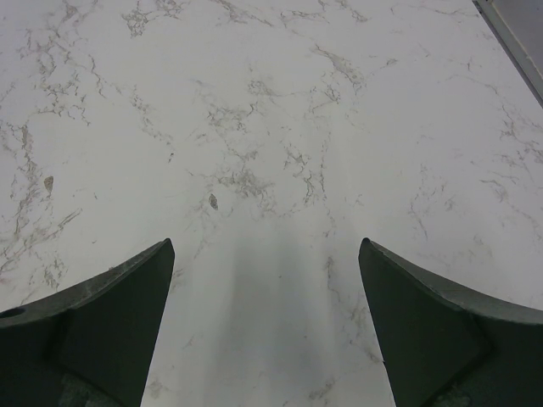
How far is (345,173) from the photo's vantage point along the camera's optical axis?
0.818 feet

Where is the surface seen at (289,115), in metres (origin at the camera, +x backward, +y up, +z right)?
(-0.280, 0.075, 0.017)

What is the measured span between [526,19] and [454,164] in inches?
10.09

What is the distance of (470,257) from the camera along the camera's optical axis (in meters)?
0.21

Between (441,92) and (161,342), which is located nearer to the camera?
(161,342)

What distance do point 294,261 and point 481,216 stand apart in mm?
135

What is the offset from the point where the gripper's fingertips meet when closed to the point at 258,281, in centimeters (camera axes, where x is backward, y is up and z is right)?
(-6.0, -2.8, -0.5)

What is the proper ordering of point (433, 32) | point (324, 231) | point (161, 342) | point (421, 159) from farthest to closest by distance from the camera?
point (433, 32) > point (421, 159) > point (324, 231) > point (161, 342)

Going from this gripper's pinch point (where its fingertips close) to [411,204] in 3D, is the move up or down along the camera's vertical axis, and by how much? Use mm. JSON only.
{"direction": "up", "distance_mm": 20}

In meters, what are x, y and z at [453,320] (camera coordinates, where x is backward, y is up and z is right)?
(-0.075, -0.026, 0.042)

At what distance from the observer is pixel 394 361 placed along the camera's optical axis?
11.1 cm

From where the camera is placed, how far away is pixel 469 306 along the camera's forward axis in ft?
0.25

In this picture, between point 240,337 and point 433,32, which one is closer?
point 240,337

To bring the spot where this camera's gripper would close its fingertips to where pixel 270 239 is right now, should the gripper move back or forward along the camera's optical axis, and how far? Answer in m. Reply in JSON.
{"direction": "forward", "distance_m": 0.075}

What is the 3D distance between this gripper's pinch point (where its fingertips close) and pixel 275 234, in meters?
0.08

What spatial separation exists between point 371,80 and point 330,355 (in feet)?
0.77

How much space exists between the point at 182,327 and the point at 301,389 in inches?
2.99

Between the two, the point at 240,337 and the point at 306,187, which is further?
the point at 306,187

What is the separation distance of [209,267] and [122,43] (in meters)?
0.26

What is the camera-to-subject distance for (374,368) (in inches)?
7.20

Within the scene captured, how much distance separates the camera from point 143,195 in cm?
24.3

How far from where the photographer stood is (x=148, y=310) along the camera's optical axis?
0.12 metres

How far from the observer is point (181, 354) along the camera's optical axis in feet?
0.62

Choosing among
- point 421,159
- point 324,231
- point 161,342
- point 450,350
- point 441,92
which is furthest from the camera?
point 441,92

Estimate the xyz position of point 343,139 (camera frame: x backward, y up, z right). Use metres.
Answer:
(-0.266, 0.052, 0.059)

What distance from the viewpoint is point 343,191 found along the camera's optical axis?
0.24 m
